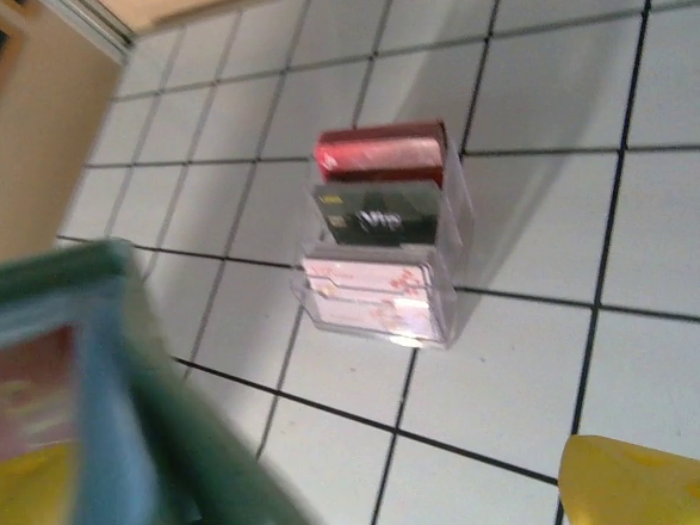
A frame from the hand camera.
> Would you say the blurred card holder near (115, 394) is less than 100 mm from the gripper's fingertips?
yes
